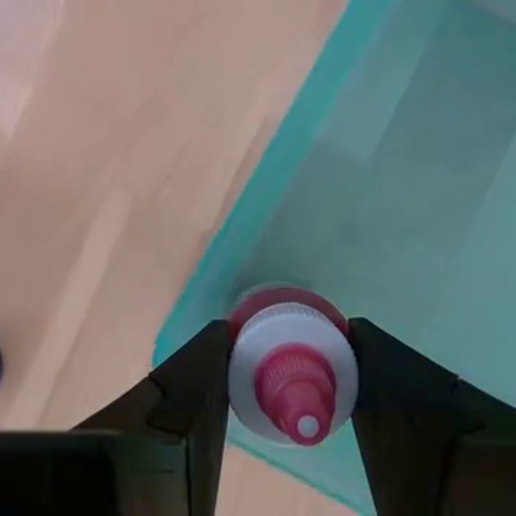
Do you know how wide the red cap at column 295, row 379 is? Roughly is fine.
Answer: 14 mm
Give me the depth of the red cap at column 295, row 379.
1) 516 mm 2) 80 mm 3) 149 mm 4) 278 mm
Answer: 2) 80 mm
